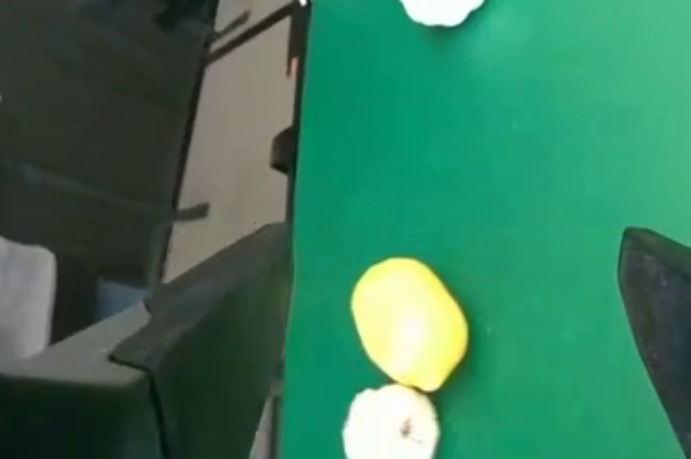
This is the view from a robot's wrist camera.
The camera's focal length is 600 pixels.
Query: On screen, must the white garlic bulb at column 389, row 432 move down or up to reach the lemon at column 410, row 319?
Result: Up
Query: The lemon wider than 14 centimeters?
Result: No
